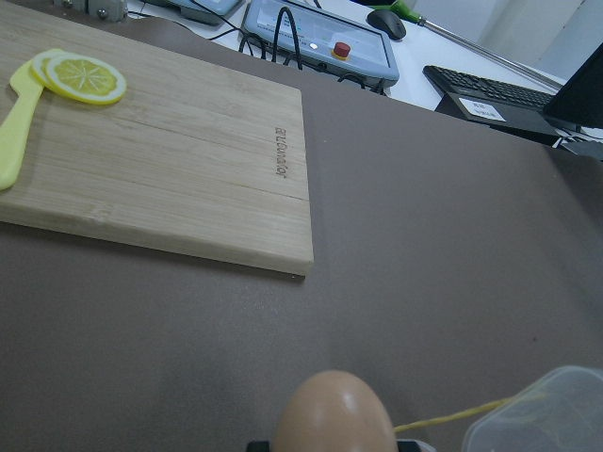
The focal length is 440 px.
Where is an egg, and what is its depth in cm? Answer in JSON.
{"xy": [334, 413], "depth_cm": 15.0}
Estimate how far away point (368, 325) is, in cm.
30.9
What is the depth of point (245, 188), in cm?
33.5
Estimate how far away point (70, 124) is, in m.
0.32
